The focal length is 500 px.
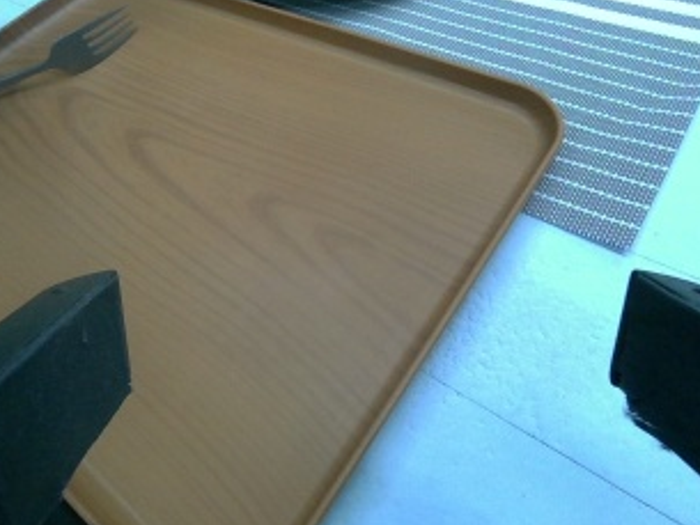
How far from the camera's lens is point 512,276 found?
0.213 meters

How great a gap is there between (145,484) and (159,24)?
0.304 meters

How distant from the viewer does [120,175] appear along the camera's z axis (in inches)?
10.44

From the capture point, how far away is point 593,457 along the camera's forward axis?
174 millimetres

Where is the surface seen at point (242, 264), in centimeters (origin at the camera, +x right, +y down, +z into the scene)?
(-5.0, 0.1, 22.6)

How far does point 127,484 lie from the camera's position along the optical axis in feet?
0.587

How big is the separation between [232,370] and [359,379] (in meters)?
0.051

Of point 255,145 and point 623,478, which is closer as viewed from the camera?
point 623,478

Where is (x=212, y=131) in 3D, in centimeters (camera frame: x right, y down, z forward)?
(-7.7, -7.3, 27.5)

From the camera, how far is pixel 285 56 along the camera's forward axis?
304 millimetres

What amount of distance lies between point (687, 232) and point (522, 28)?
6.09 inches

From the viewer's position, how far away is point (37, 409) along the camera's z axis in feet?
0.205

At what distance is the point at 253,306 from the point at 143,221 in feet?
0.265

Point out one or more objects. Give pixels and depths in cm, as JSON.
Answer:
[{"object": "placemat", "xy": [630, 99], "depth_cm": 25.9}, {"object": "tray", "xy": [239, 248], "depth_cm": 23.1}, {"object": "fork", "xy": [10, 76], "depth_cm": 32.0}]

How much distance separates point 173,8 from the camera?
0.350 metres

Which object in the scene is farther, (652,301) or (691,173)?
(691,173)

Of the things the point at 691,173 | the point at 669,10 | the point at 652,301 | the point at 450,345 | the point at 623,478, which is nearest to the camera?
the point at 652,301

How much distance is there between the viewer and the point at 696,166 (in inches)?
9.23
